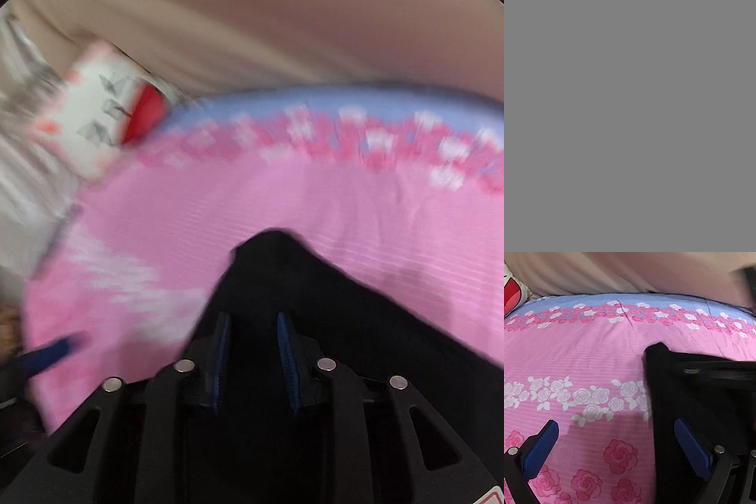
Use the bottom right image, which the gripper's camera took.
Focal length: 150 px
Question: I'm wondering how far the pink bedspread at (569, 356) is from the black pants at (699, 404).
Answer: 22.3 centimeters.

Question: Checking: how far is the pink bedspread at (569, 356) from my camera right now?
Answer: 24.2 centimeters.

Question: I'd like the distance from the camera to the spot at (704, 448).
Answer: 7.2 centimeters.

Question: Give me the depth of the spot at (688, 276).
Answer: 34.1 centimeters.

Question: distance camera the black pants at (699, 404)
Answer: 17.7 centimeters.

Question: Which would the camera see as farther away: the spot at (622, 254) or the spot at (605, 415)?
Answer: The spot at (622, 254).

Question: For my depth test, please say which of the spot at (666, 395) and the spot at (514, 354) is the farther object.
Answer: The spot at (514, 354).

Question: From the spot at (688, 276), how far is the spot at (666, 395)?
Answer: 39.0 centimeters.

